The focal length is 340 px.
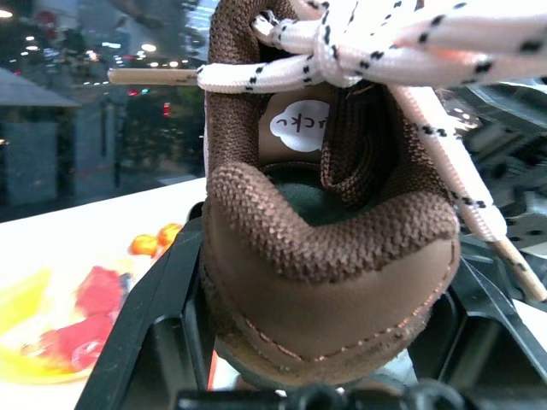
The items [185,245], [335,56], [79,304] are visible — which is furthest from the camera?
[79,304]

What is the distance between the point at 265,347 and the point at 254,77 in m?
0.052

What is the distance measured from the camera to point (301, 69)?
61 millimetres

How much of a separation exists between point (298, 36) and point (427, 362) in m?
0.074

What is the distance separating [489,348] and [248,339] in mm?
47

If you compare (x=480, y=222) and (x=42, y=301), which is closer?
(x=480, y=222)

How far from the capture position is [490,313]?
6.3cm

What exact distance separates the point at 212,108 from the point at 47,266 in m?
0.466

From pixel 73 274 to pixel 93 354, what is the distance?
11.9 centimetres

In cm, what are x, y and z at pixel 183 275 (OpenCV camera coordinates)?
(-1.9, 1.5, 7.0)

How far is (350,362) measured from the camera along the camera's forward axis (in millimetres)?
62

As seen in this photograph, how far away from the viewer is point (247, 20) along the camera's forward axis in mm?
70

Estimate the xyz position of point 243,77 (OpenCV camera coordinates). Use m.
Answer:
(-0.006, -0.025, 0.066)

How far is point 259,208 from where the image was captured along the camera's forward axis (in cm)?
5.6

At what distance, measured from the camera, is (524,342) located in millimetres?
58

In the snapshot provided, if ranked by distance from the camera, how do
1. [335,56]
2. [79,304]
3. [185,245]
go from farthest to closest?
[79,304], [185,245], [335,56]

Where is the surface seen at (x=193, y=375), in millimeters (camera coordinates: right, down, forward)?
(-17, 36, 70)

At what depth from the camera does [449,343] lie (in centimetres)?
6.7

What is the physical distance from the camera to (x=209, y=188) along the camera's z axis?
2.49 inches

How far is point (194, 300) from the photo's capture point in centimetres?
6.6

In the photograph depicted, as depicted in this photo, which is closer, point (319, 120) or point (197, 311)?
point (197, 311)

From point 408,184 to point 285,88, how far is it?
0.029 m

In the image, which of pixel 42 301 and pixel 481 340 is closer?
pixel 481 340
